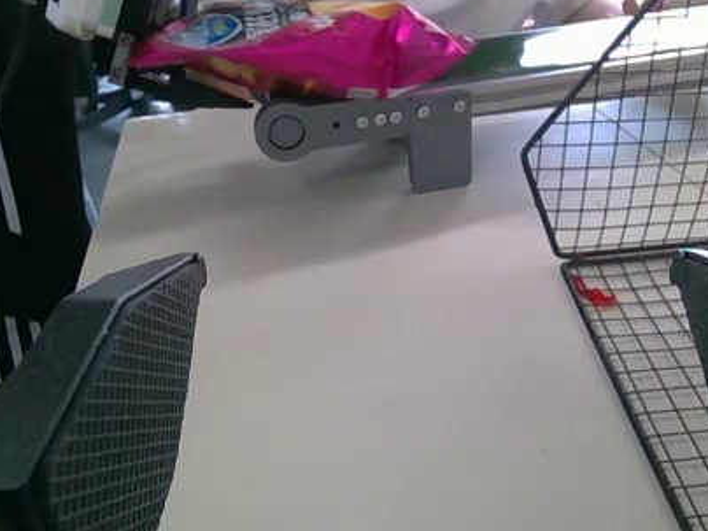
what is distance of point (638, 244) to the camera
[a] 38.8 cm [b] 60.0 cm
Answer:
a
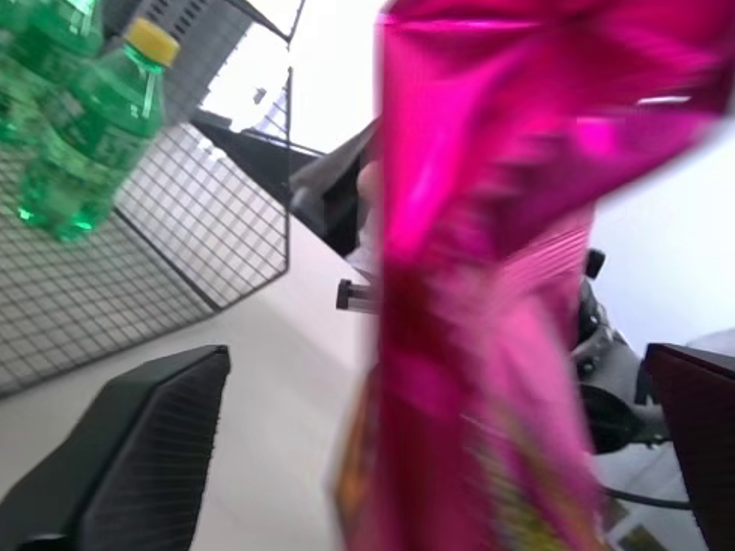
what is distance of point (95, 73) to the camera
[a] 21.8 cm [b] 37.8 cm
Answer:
b
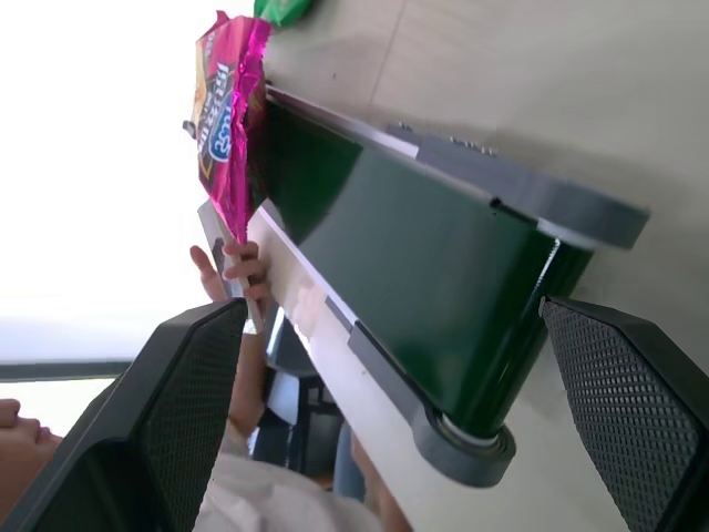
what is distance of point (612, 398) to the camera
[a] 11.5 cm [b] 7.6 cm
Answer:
b
